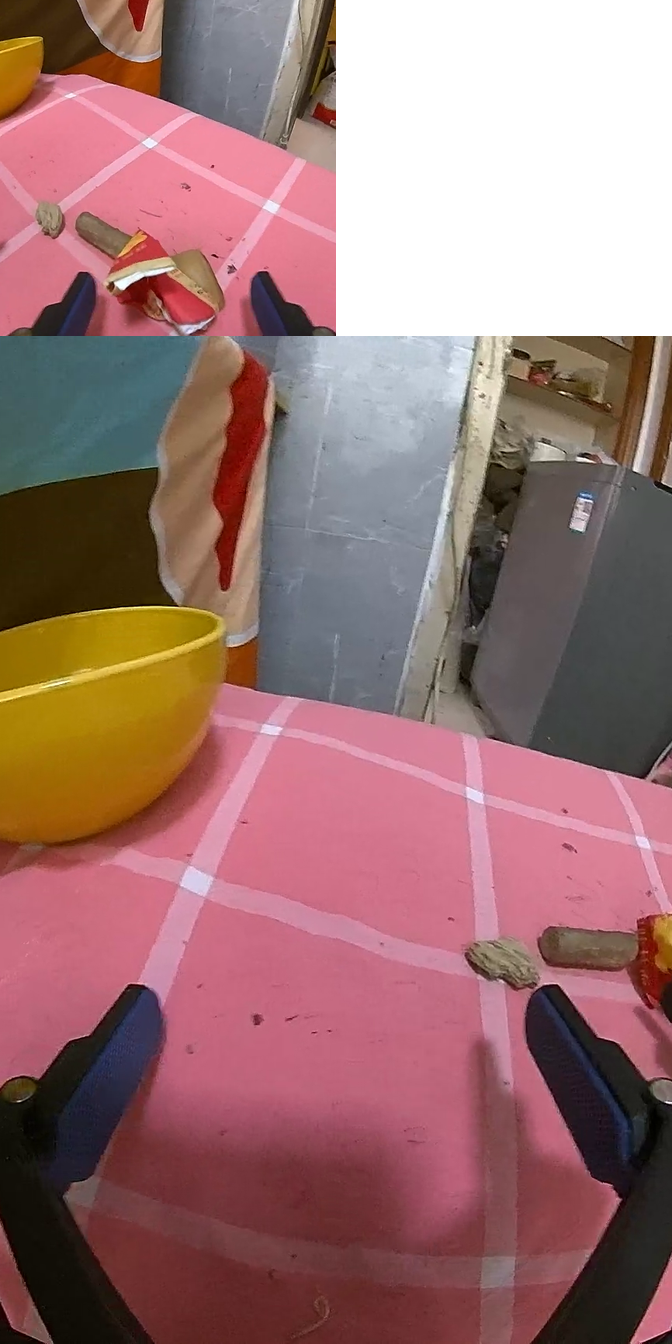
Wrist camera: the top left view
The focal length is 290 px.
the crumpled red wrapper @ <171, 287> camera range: 4.5 inches
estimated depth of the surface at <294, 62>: 20.6 inches
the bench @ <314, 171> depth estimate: 8.4 inches
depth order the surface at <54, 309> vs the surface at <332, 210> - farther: the surface at <332, 210>
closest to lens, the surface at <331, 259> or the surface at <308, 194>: the surface at <331, 259>
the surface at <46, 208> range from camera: 6.4 inches
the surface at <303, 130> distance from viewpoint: 49.4 inches
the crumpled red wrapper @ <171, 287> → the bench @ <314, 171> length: 6.4 inches
